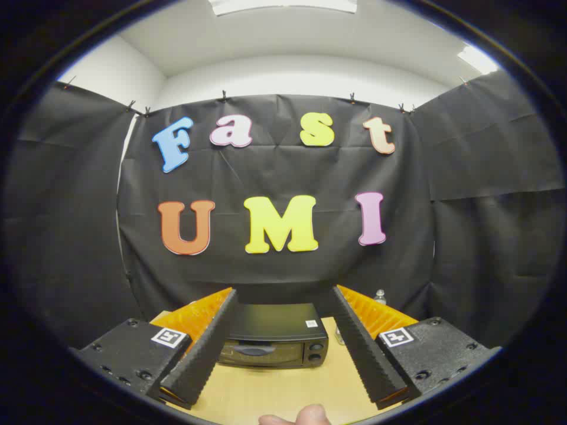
the spot at (274,87) distance to camera = 98.4 cm
the spot at (354,79) distance from the spot at (316,143) = 87.9 cm
the spot at (434,290) distance from viewpoint = 79.5 cm
nearest pick (the spot at (354,79), the spot at (188,188)) = The spot at (188,188)
depth at the spot at (156,202) = 84.6 cm
